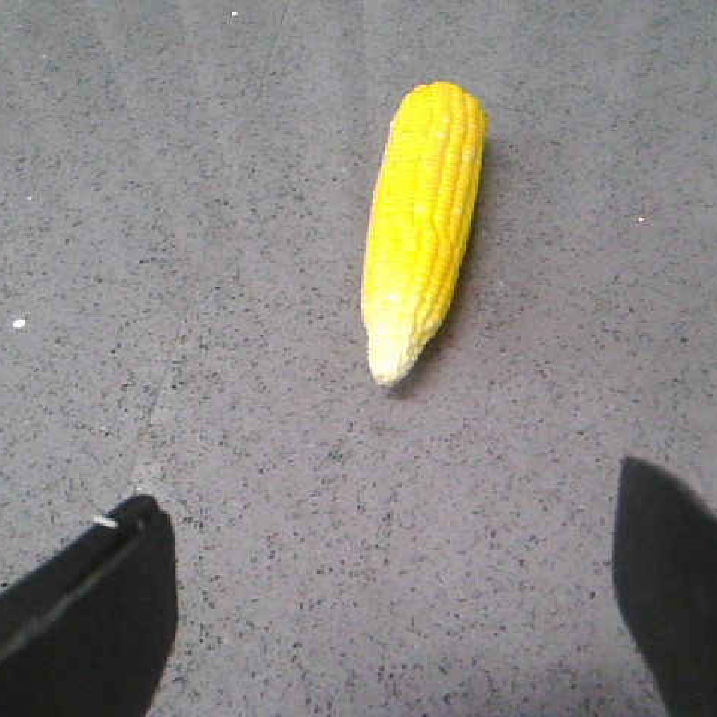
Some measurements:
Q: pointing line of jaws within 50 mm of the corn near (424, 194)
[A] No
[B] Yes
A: [B]
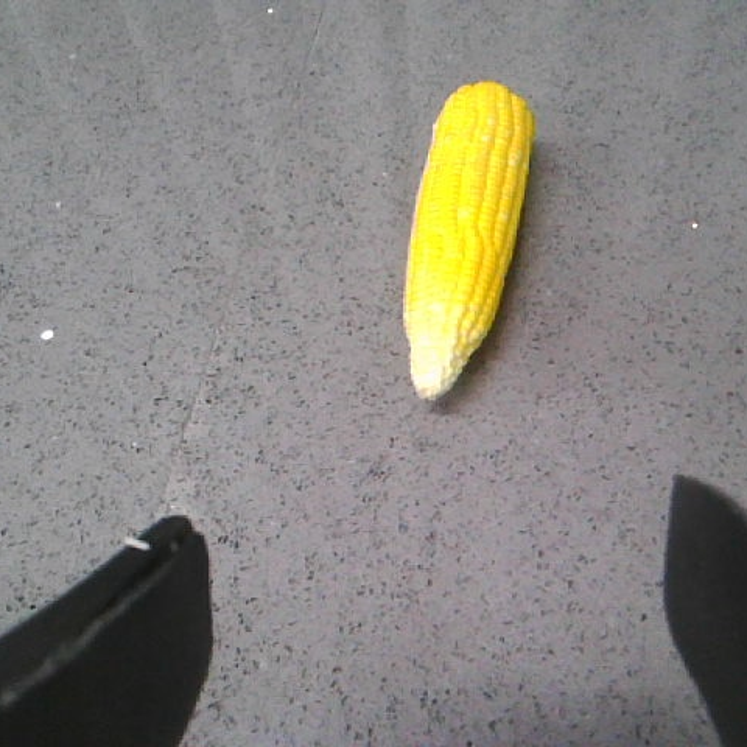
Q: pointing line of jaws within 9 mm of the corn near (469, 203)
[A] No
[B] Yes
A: [A]
